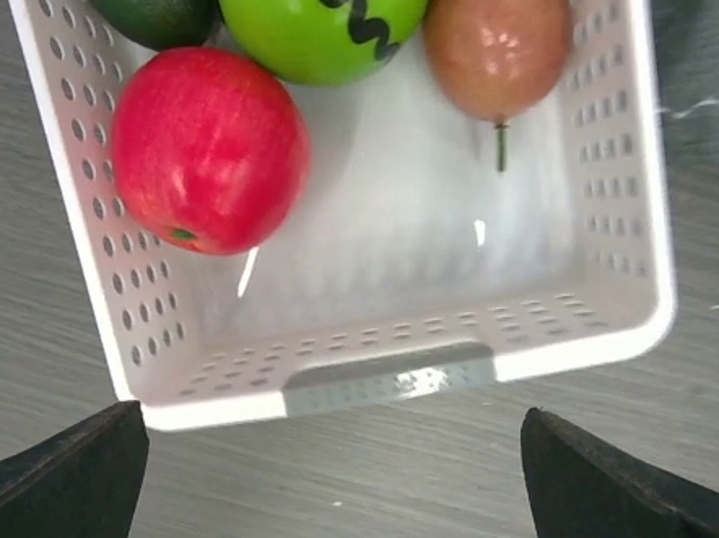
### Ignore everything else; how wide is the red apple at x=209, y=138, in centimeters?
About 7.3 centimeters

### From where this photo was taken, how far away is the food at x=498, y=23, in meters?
About 0.231 meters

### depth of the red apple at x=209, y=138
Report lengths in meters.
About 0.227 meters

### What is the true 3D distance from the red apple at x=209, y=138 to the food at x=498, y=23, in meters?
About 0.113 meters

